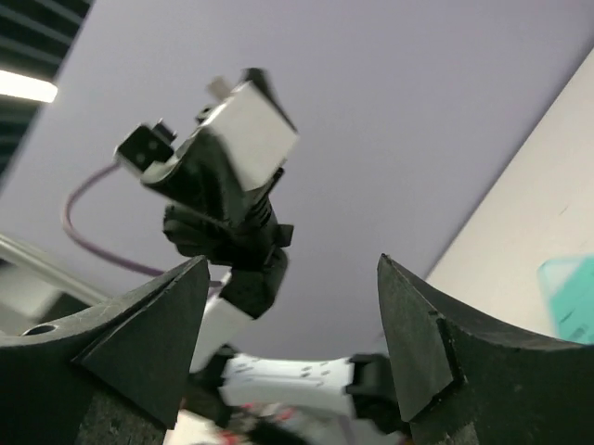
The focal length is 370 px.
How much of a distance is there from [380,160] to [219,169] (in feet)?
1.810

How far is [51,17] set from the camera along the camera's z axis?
2.160 m

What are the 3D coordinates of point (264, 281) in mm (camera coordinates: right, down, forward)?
(-43, 66, 400)

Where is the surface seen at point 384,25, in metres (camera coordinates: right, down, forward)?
(0.155, -0.377, 0.697)

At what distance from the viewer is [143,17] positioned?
2.197 feet

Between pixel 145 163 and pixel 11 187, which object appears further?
pixel 11 187

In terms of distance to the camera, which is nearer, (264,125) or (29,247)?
(264,125)

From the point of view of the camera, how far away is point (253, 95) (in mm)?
253

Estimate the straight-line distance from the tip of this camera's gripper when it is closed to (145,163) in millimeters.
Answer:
246

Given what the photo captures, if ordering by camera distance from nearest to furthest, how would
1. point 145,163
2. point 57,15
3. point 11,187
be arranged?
point 145,163 < point 11,187 < point 57,15

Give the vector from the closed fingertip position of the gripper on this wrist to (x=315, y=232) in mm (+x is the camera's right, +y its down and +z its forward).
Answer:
(28, 6, 626)

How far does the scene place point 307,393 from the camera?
49.6 centimetres

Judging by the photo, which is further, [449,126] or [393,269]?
[449,126]

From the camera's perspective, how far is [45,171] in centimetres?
71.7

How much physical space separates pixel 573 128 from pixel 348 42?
0.429m

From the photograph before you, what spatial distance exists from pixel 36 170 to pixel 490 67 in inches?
36.46

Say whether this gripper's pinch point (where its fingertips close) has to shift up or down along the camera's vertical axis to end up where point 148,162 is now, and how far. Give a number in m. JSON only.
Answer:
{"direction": "up", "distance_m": 0.073}

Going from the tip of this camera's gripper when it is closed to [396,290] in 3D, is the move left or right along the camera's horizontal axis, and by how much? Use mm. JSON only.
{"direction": "right", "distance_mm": 35}

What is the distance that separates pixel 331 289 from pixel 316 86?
1.400 feet

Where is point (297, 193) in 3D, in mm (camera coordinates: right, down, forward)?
(-15, -57, 757)

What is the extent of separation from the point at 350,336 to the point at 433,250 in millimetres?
268

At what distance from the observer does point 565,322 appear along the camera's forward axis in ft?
1.293

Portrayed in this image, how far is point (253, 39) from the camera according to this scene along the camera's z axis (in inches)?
27.17

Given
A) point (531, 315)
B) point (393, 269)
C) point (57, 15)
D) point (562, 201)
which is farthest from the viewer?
point (57, 15)

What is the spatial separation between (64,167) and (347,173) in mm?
567

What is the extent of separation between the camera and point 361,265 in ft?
2.607

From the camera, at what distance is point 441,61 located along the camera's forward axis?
71.5 cm
